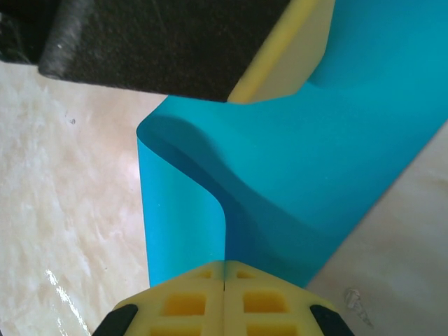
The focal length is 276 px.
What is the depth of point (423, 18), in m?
0.080
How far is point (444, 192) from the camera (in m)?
0.077
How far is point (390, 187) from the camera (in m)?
0.083
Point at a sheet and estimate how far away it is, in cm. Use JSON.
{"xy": [182, 211], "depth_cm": 12.1}
